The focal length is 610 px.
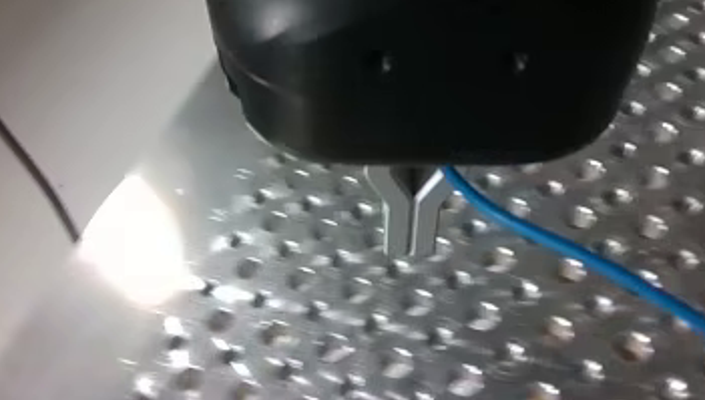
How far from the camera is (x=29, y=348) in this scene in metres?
0.21

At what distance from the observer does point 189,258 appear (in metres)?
0.22

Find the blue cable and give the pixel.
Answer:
(615, 272)

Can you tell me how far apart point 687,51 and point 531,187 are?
3.34 inches

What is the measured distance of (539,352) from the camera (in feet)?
0.55

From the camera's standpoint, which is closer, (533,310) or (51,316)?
(533,310)

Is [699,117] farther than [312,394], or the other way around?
[699,117]

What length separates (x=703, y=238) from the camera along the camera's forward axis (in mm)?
177

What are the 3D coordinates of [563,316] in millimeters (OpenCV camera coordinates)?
(60, 33, 172)

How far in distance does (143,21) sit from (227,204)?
0.522 ft

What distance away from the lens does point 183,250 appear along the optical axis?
0.22 meters

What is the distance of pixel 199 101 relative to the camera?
27.4 cm

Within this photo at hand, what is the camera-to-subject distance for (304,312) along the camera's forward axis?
19.2 cm

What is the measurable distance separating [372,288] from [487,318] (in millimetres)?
37

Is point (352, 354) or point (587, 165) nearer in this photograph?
point (352, 354)

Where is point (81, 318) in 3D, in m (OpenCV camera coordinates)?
(-0.093, 0.041, 0.211)

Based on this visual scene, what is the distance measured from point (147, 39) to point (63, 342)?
6.95 inches

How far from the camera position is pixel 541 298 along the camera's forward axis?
0.581 ft
